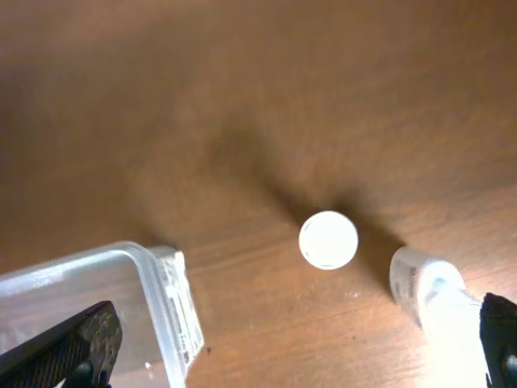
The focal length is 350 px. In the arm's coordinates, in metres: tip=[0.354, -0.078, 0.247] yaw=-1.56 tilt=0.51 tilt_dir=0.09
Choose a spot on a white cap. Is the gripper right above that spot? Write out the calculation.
White cap: at (327, 237)
Where the gripper would land: (298, 249)
Error right in the picture ≈ 0.020 m
Error up in the picture ≈ 0.018 m
Picture right, in the arm's axes = (cos(yaw), sin(yaw)) = (cos(-1.56), sin(-1.56)) = (0.011, -1.000)
Picture up, in the arm's axes = (-sin(yaw), cos(yaw)) = (1.000, 0.011)
Move = error right × picture right + error up × picture up = 0.020 × (0.011, -1.000) + 0.018 × (1.000, 0.011) = (0.018, -0.020) m
Goal = tip + move = (0.354, -0.078) + (0.018, -0.020) = (0.372, -0.098) m
Distance to move = √(0.018² + (-0.020)²) = 0.027 m
Lined up (within 0.02 m)? 0.027 ≥ 0.02, so no
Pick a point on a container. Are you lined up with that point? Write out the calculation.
Container: at (4, 308)
Where the gripper would land: (298, 249)
Error right in the picture ≈ -0.305 m
Error up in the picture ≈ -0.066 m
Picture right, in the arm's axes = (cos(yaw), sin(yaw)) = (cos(-1.56), sin(-1.56)) = (0.011, -1.000)
Picture up, in the arm's axes = (-sin(yaw), cos(yaw)) = (1.000, 0.011)
Move = error right × picture right + error up × picture up = -0.305 × (0.011, -1.000) + (-0.066) × (1.000, 0.011) = (-0.069, 0.304) m
Goal = tip + move = (0.354, -0.078) + (-0.069, 0.304) = (0.285, 0.226) m
Distance to move = √((-0.069)² + 0.304²) = 0.312 m
Lined up (within 0.02 m)? 0.312 ≥ 0.02, so no
